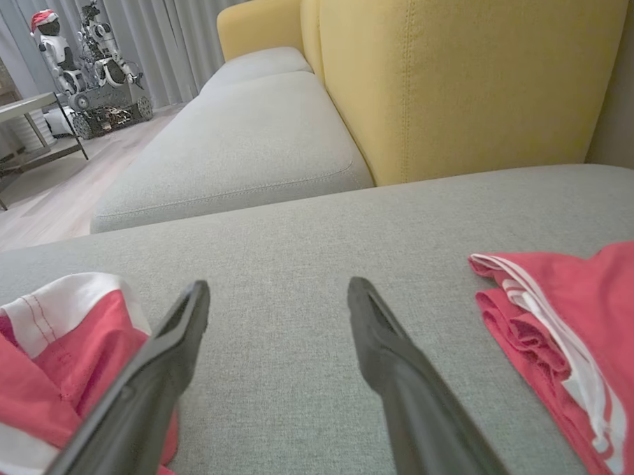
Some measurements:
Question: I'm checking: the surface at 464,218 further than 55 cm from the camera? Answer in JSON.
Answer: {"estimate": false}

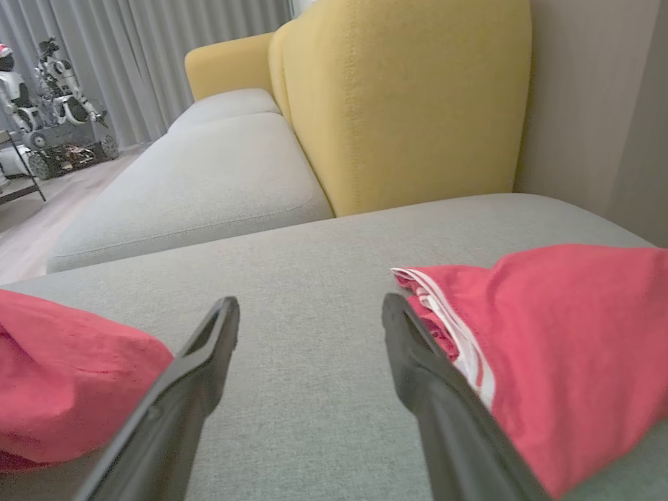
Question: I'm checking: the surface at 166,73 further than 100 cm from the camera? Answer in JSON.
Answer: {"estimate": true}

